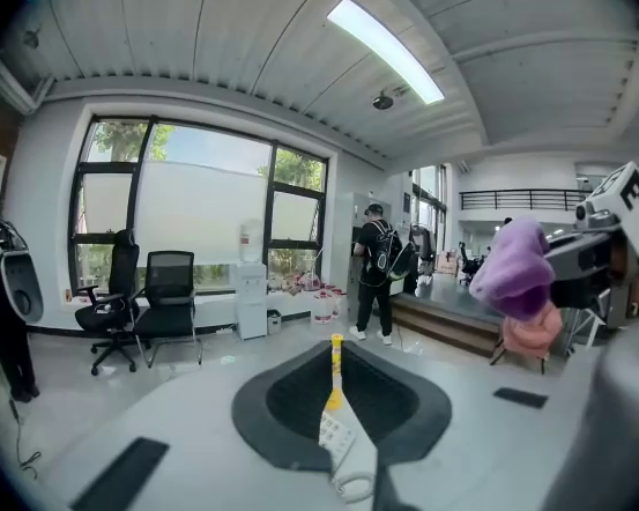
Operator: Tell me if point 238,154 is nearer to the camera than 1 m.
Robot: no
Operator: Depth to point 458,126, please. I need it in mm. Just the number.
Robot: 1655
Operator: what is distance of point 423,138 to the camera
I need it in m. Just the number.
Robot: 2.172
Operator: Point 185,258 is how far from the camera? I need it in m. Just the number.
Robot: 1.551
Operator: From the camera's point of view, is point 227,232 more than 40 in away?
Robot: yes
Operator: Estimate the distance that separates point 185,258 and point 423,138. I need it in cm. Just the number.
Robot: 360.7
